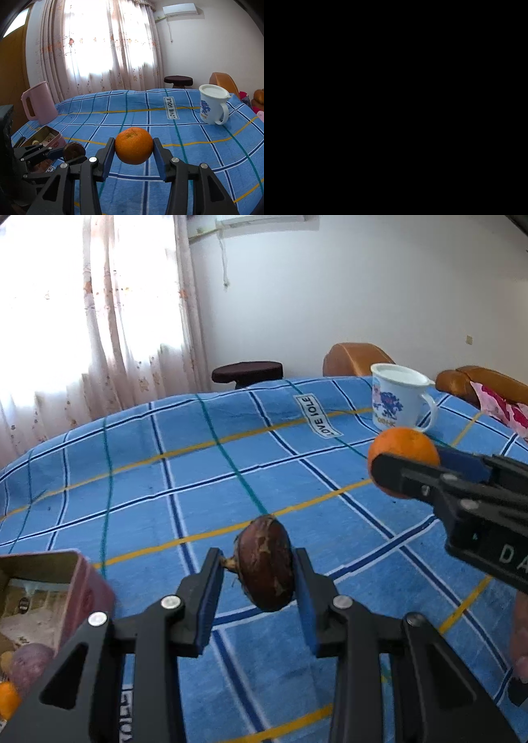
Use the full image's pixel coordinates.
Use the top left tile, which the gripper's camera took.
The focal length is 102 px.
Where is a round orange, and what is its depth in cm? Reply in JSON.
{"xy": [134, 145], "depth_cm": 9.9}
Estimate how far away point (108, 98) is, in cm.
40.8
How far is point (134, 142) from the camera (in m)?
0.101
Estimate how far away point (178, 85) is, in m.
1.776
